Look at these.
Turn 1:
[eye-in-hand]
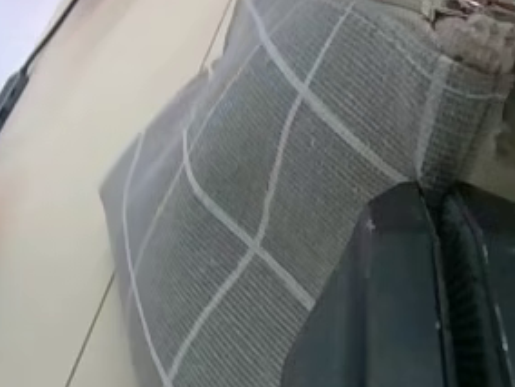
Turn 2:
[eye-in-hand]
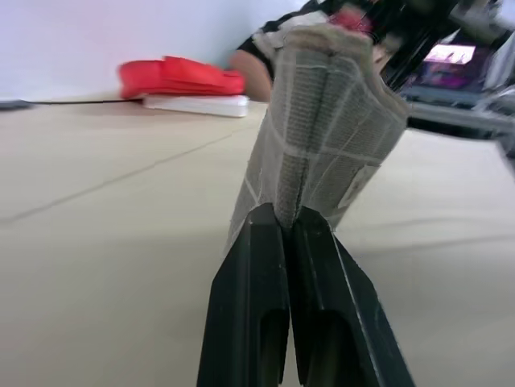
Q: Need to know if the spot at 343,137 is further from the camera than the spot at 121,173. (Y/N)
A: N
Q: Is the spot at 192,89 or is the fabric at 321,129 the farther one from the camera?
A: Farther: the spot at 192,89
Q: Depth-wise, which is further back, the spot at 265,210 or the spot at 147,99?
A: The spot at 147,99 is the more distant one.
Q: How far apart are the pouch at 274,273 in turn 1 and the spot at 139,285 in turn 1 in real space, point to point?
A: Roughly 0.071 meters in a straight line.
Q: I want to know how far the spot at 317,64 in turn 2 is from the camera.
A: I'd estimate 0.068 meters.
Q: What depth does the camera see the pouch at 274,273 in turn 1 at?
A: Close to 0.131 meters.
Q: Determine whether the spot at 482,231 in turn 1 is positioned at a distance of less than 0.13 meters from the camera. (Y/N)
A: Y
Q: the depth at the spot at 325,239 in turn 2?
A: Estimated at 0.069 meters.
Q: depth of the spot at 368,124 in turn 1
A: 0.107 meters or so.
